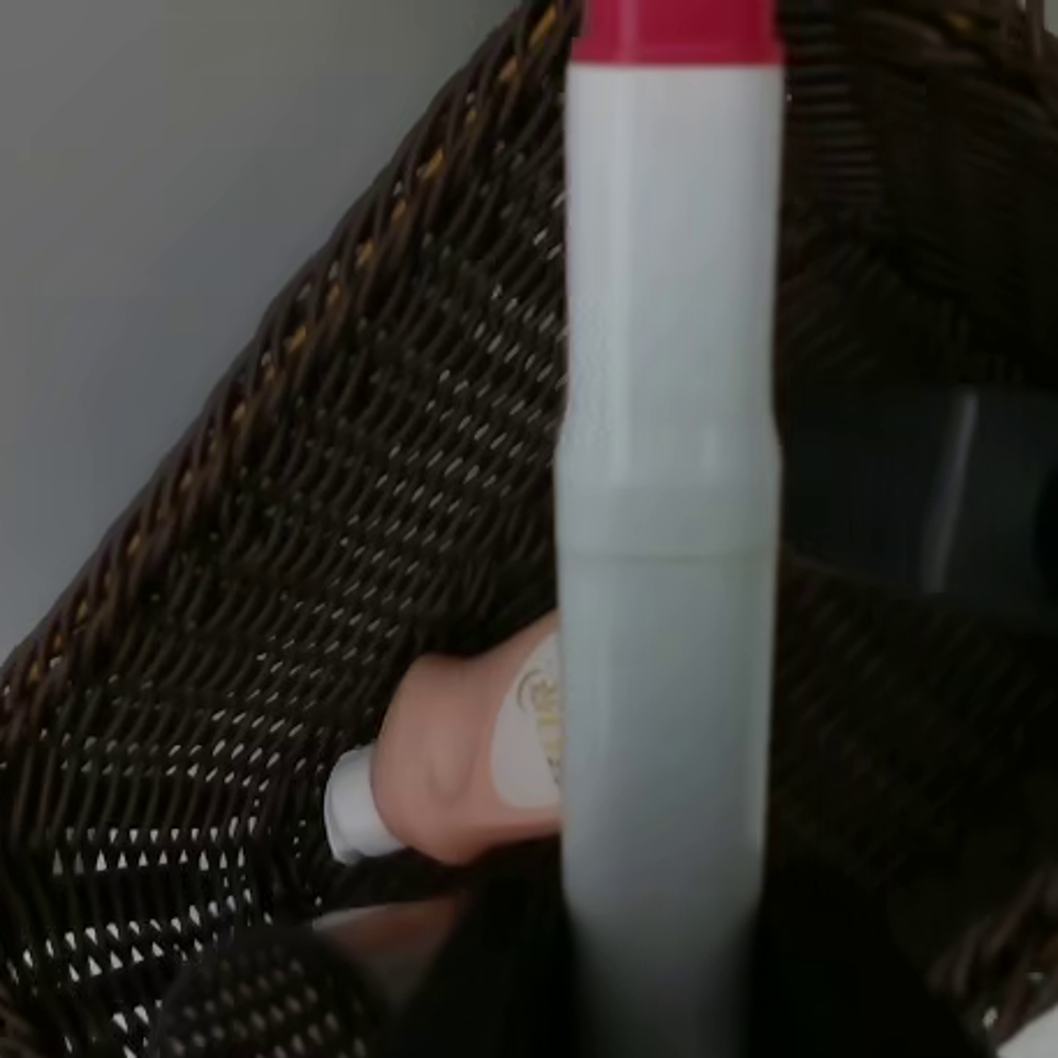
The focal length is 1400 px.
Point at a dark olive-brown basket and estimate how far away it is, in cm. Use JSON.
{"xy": [1003, 221], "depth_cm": 27.1}
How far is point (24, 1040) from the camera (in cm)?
31.6
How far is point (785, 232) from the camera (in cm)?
33.6
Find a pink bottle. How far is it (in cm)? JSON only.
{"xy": [457, 781], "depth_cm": 33.3}
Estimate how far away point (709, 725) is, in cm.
9.6
